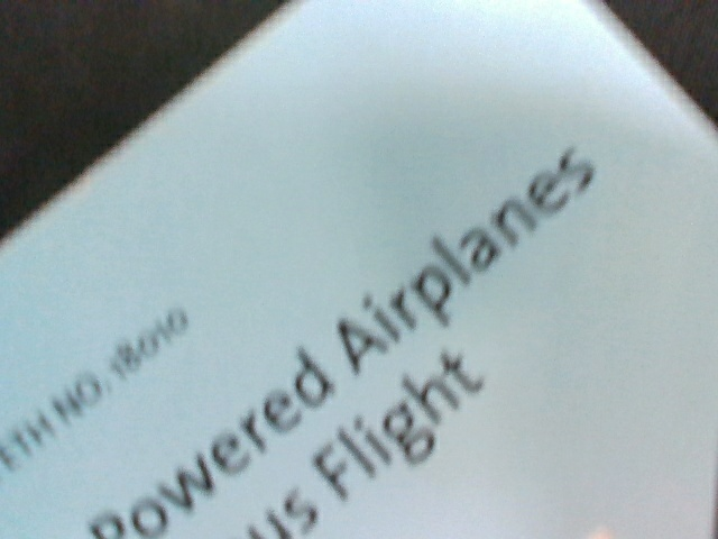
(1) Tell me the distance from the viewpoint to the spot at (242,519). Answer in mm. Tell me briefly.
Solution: 74 millimetres or so.
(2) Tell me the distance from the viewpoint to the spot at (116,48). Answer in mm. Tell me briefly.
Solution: 87 millimetres or so.
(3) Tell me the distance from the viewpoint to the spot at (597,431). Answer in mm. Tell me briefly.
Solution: 73 millimetres or so.
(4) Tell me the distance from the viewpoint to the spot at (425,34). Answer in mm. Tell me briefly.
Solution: 74 millimetres or so.
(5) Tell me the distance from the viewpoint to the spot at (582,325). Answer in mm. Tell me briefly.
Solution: 73 millimetres or so.
